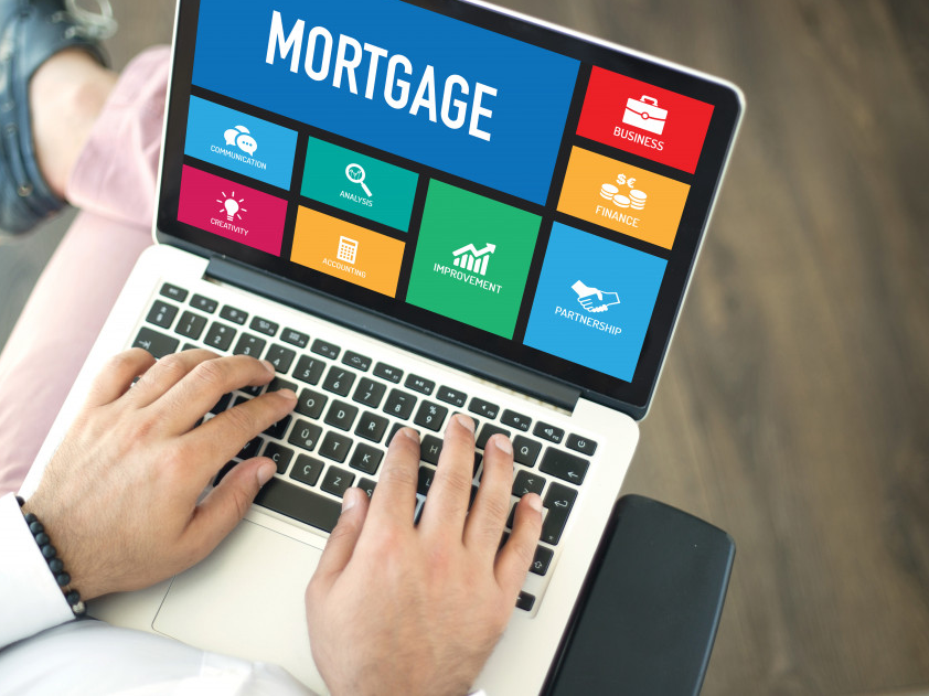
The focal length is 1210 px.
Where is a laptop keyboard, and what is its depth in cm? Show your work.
Location: (363, 418)
Edges: (139, 330), (573, 506)
Span in pixels = √((573 − 139)² + (506 − 330)²) = 468 px
Physical span ≈ 27.7 cm
Distance from the camera = focal length × physical span / span in pixels = 1210 × 27.7 / 468 = 71.6 cm
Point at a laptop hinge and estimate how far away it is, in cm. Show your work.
Location: (394, 332)
Edges: (211, 265), (574, 400)
Span in pixels = √((574 − 211)² + (400 − 265)²) = 387 px
Physical span ≈ 23.5 cm
Distance from the camera = focal length × physical span / span in pixels = 1210 × 23.5 / 387 = 73.5 cm
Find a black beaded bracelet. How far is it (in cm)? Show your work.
Location: (53, 561)
Edges: (18, 495), (82, 613)
Span in pixels = √((82 − 18)² + (613 − 495)²) = 134 px
Physical span ≈ 7.3 cm
Distance from the camera = focal length × physical span / span in pixels = 1210 × 7.3 / 134 = 65.9 cm
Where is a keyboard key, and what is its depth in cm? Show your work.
Location: (299, 504)
Edges: (260, 490), (338, 517)
Span in pixels = √((338 − 260)² + (517 − 490)²) = 83 px
Physical span ≈ 4.8 cm
Distance from the camera = focal length × physical span / span in pixels = 1210 × 4.8 / 83 = 70.0 cm
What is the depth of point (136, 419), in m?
0.682
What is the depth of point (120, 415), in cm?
68.6
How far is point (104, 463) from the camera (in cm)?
67.1
